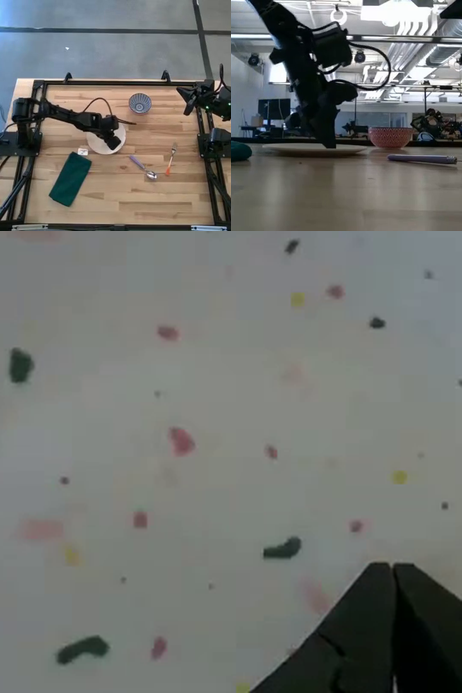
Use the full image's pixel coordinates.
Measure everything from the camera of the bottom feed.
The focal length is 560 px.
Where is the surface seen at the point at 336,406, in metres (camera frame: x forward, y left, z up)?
(0.111, -0.021, 0.011)

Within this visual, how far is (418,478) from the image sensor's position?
109mm

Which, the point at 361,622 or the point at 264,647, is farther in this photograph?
the point at 264,647

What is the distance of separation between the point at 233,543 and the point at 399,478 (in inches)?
1.41

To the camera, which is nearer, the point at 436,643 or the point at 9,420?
the point at 436,643

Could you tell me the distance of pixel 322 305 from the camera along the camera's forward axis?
4.28 inches

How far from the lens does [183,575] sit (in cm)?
11.0

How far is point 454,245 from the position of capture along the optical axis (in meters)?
0.104

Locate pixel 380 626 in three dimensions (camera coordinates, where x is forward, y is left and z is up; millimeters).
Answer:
(72, -20, -23)

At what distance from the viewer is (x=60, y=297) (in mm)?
108

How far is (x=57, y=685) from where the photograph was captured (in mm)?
107

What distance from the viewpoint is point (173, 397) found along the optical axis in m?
0.112

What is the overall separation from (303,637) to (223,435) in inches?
1.68

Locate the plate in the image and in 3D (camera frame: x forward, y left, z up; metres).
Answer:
[389, 423], at (0.110, -0.032, 0.008)

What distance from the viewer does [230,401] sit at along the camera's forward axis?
0.112 metres

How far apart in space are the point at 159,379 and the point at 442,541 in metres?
0.065

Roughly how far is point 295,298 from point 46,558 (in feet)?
0.221

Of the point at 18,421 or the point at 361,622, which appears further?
the point at 18,421
